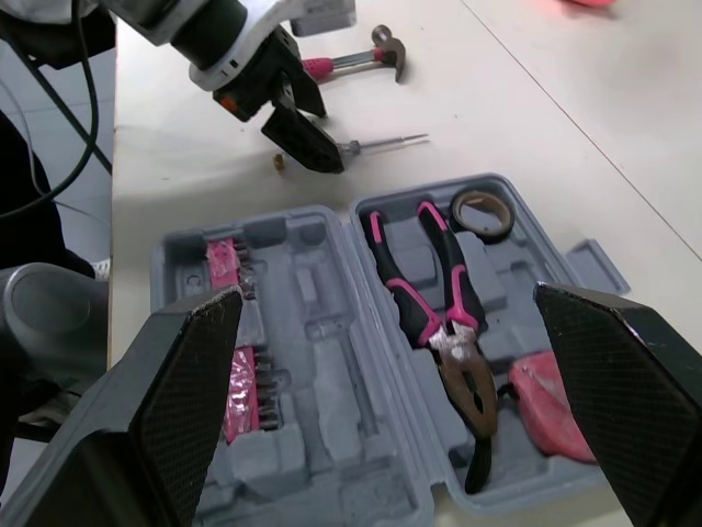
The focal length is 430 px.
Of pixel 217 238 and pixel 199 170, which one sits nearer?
pixel 217 238

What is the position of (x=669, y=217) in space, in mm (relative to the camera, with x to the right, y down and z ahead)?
(232, -36, 314)

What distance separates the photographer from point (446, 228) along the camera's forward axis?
282 mm

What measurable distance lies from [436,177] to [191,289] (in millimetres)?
196

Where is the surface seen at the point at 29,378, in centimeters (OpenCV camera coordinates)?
(-25.6, 8.7, 32.8)

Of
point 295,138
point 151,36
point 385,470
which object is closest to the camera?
point 385,470

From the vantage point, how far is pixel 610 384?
7.4 cm

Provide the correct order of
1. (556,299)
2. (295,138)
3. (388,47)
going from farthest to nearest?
(388,47) > (295,138) > (556,299)

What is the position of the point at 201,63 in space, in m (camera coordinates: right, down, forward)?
(-0.096, -0.126, 0.261)

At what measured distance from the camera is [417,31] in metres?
0.462

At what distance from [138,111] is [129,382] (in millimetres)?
390

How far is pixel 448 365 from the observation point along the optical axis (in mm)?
231

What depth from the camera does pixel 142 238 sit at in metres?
0.294

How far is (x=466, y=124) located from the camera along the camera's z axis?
1.220 feet

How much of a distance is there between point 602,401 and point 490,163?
29.4cm

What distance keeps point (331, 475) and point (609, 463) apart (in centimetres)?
15.2

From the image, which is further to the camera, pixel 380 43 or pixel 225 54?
pixel 380 43

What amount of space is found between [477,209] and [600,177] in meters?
0.117

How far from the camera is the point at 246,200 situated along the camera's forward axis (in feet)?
1.032

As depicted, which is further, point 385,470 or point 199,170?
point 199,170

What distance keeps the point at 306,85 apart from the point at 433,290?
7.62 inches

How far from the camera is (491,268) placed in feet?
0.884

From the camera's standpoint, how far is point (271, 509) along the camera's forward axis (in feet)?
0.622
